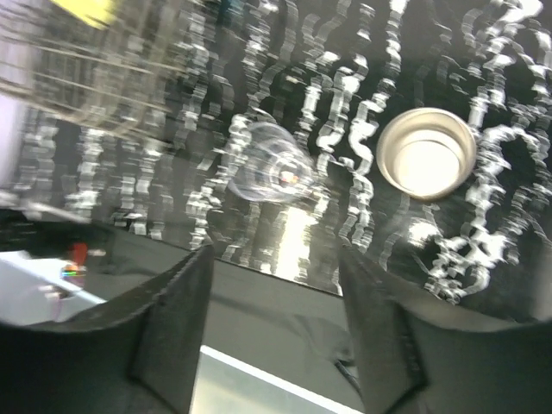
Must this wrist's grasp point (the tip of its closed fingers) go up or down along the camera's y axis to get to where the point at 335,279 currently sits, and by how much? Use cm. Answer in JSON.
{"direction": "down", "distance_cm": 6.2}

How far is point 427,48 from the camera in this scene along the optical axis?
384mm

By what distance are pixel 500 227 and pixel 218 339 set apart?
1.198 ft

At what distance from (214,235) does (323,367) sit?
0.735ft

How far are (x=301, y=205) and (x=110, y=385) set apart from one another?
1.230 ft

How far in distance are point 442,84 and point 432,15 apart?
0.09 meters

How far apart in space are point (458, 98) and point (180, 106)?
0.39 m

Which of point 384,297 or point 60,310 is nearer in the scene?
point 384,297

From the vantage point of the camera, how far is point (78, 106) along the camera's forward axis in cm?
62.6

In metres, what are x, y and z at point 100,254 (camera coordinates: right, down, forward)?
(-0.297, 0.073, 0.557)

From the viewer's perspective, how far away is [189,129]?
0.52 metres

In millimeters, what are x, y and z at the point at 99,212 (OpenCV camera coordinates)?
(-311, 3, 580)

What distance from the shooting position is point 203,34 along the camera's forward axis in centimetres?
52.2

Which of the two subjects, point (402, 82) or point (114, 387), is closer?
point (114, 387)

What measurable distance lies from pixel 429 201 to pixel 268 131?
221 mm

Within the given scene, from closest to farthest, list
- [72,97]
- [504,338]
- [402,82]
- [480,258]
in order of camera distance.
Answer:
[504,338] < [480,258] < [402,82] < [72,97]

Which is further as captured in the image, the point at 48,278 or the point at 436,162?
the point at 48,278

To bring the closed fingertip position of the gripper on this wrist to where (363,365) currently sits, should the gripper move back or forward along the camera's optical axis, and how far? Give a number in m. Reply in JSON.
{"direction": "back", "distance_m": 0.038}

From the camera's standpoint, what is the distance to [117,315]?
0.08 meters

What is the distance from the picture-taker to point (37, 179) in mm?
661

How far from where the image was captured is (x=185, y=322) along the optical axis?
0.11m

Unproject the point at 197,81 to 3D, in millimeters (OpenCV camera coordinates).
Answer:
(-125, -199, 517)

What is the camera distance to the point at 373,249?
389mm

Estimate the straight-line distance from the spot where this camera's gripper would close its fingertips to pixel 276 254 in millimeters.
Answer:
291

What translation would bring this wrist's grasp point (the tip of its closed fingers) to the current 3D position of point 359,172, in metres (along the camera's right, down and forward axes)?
(0.097, -0.064, 0.254)

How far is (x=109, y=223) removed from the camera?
0.57m

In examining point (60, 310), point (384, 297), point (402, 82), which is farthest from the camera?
point (60, 310)
